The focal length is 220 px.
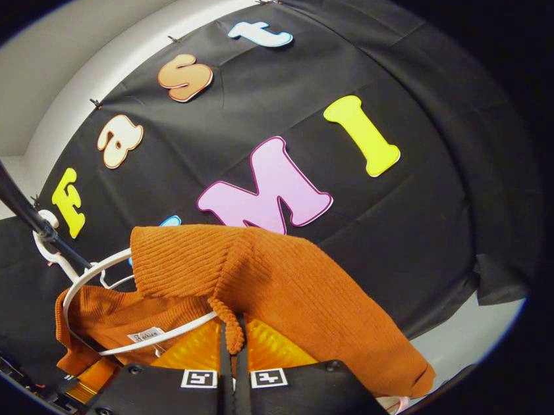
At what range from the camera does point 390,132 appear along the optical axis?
0.645 meters

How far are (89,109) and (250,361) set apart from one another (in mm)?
1336

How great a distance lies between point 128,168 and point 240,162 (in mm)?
453

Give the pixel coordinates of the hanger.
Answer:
(79, 281)

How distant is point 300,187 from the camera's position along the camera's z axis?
0.642 meters

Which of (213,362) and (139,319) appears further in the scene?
(139,319)

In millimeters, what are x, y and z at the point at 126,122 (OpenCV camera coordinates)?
(-594, -422, 649)

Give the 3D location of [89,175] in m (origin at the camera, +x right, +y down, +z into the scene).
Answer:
(-0.813, -0.176, 0.656)

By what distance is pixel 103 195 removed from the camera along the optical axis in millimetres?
666

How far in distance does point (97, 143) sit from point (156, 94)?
0.374 m

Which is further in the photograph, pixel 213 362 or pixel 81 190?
pixel 81 190

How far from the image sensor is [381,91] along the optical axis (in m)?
0.637

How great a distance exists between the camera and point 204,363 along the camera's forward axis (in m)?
0.068

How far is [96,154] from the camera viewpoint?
655mm

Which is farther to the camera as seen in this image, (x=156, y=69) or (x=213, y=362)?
(x=156, y=69)

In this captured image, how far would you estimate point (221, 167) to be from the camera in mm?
655

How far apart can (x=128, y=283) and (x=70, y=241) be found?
40.8 cm

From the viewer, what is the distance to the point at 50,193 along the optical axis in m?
0.622
